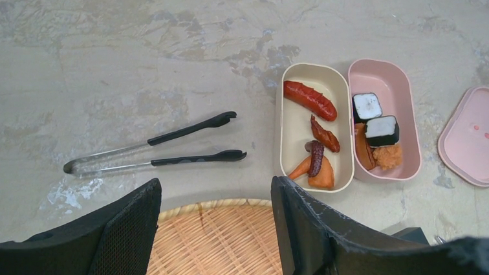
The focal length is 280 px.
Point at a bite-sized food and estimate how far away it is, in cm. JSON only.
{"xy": [299, 93], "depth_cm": 41.1}
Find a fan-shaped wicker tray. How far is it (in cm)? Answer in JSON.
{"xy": [215, 250], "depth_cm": 34.2}
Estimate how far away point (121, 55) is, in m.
0.428
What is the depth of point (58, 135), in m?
0.376
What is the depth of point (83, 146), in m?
0.376
